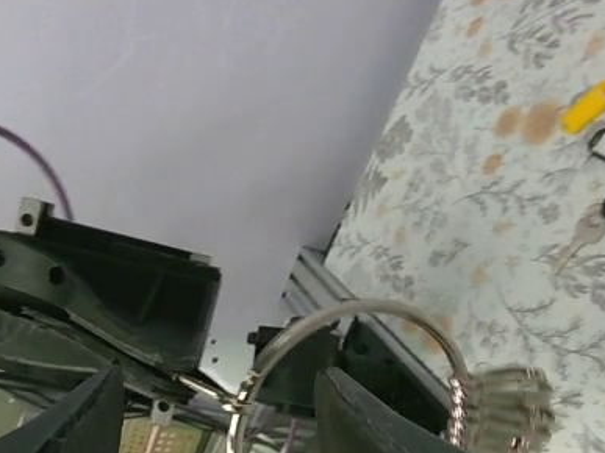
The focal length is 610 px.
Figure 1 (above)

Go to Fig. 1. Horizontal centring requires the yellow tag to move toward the left.
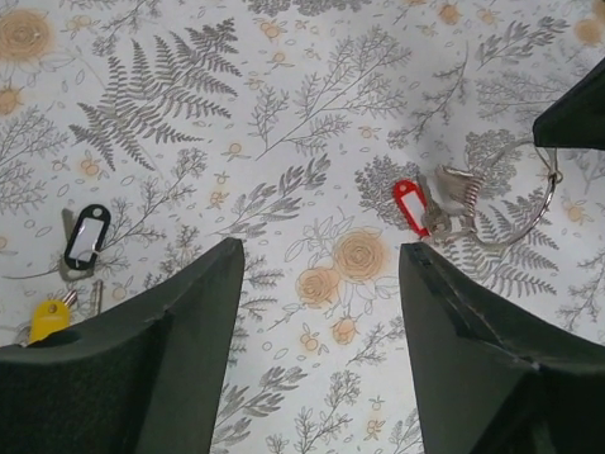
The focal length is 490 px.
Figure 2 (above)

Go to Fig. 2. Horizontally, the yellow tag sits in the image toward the left.
